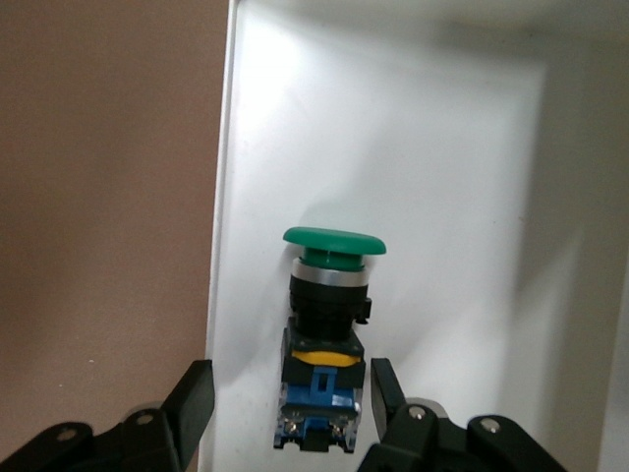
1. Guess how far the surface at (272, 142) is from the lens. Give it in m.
0.164
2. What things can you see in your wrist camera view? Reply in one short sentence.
I can see a push-button switch in a white tray or box, a brown surface beside it, and my two black gripper fingers.
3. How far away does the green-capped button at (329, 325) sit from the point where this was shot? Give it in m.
0.136
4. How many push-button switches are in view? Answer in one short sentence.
There is one push-button switch in view.
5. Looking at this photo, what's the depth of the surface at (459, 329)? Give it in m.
0.176
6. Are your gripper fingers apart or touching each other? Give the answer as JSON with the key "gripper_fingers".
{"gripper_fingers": "apart"}
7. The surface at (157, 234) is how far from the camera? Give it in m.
0.238
